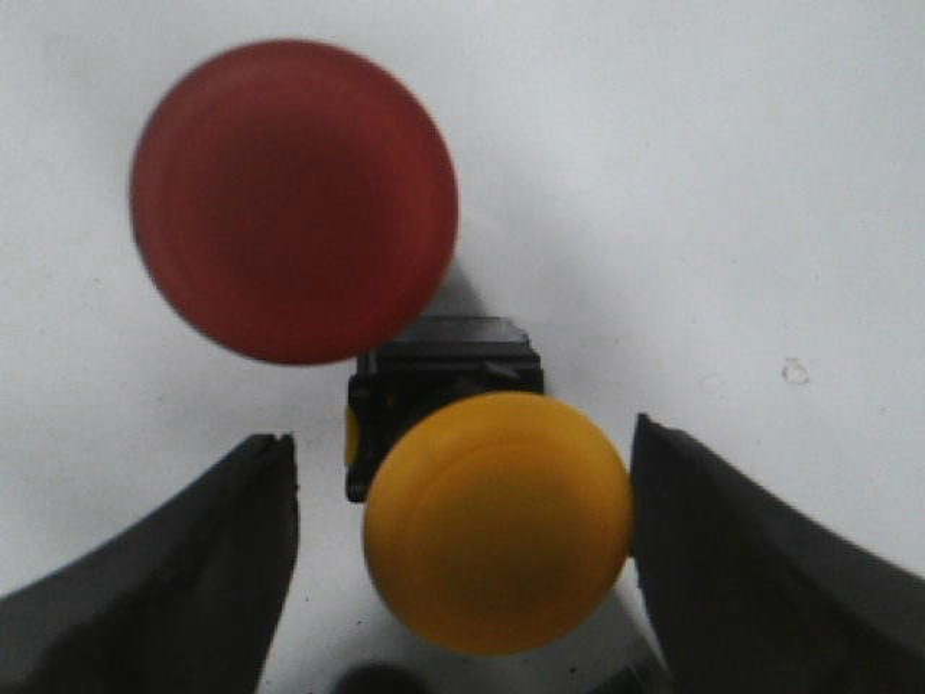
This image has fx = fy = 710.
(1) In a horizontally flipped copy of this photo, is the red button seen at x=294, y=184 to the left or right of the yellow button seen at x=499, y=528?
Solution: Right
(2) A mislabeled point sits on the yellow button seen at x=499, y=528 although it was supposed to mark the red button seen at x=294, y=184. Is the mistake an offset to the right or left?
Solution: Right
(3) If objects were handed over in order from the top of the image to the bottom, which of the red button seen at x=294, y=184 or the yellow button seen at x=499, y=528 would be handed over last?
Solution: The yellow button
